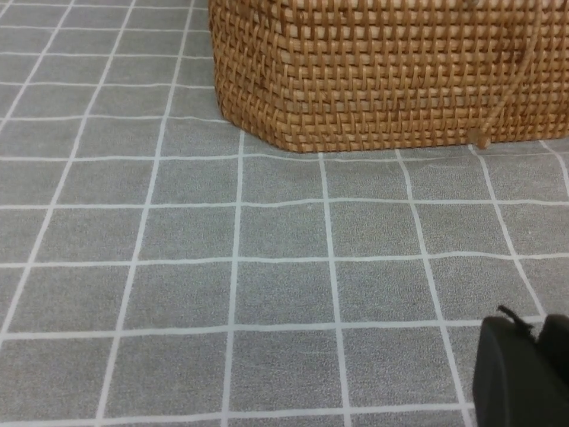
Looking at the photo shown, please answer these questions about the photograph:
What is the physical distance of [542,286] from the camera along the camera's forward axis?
0.26 metres

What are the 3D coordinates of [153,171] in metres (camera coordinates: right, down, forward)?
(-0.075, -0.024, 0.315)

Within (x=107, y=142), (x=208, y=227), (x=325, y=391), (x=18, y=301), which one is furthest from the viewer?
(x=107, y=142)

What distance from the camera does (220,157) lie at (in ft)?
1.07

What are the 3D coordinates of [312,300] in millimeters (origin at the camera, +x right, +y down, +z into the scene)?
(13, 41, 251)

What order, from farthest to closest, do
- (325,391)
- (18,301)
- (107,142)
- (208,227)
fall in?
(107,142)
(208,227)
(18,301)
(325,391)

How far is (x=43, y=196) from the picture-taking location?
0.30 meters

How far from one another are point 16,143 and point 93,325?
150 mm

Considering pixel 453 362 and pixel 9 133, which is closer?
pixel 453 362

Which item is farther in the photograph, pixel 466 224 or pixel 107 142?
pixel 107 142

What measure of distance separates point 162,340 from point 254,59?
0.528 feet

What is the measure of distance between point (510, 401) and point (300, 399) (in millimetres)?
147

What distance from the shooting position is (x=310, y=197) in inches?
11.74

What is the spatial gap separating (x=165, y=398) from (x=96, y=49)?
295mm

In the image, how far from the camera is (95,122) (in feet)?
1.15

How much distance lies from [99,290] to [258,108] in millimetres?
138

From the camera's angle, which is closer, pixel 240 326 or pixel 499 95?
pixel 240 326

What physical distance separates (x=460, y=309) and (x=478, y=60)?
14.1 centimetres

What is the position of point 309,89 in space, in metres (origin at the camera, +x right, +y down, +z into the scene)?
(0.014, -0.069, 0.299)

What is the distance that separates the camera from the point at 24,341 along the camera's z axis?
0.776 ft

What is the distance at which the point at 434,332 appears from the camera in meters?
0.24

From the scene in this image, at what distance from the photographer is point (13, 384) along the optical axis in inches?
8.76

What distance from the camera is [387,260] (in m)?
0.27
